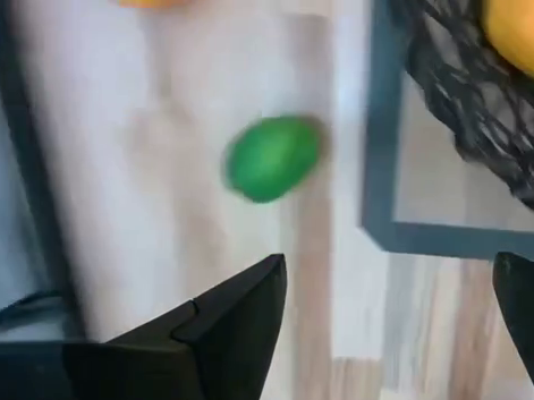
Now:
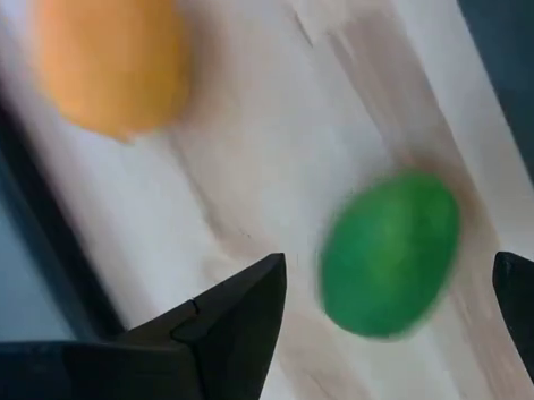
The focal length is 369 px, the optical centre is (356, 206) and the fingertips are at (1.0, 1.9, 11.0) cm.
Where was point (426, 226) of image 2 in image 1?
[298, 153]
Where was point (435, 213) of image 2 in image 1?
[305, 148]
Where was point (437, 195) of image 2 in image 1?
[310, 138]
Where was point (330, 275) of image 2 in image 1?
[236, 156]
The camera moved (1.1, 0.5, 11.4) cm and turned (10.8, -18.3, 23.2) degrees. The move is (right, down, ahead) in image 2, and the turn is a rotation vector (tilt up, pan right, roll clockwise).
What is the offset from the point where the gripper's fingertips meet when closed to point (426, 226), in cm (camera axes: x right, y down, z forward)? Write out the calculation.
Match in image 1: (298, 153)
Lens distortion: small, but the point shifts too little to triangulate reliably
Depth ≈ 12.2 cm
Right of the camera = (x - centre x) * depth / focal length = (426 - 356) * 12.2 / 369 = 2.3 cm
Down from the camera = (y - centre y) * depth / focal length = (226 - 206) * 12.2 / 369 = 0.7 cm
From the fingertips = (right, down, depth) - fingertips = (2.3, 0.7, 12.2) - (1.0, 1.9, 11.0) = (1.3, -1.2, 1.2) cm
Between the fingers? no
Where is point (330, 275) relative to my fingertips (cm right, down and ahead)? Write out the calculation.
Match in image 1: (236, 156)
Lens distortion: small, but the point shifts too little to triangulate reliably
Depth ≈ 13.1 cm
Right of the camera = (x - centre x) * depth / focal length = (330 - 356) * 13.1 / 369 = -0.9 cm
Down from the camera = (y - centre y) * depth / focal length = (275 - 206) * 13.1 / 369 = 2.4 cm
From the fingertips = (right, down, depth) - fingertips = (-0.9, 2.4, 13.1) - (1.0, 1.9, 11.0) = (-1.9, 0.5, 2.1) cm
Between the fingers? no
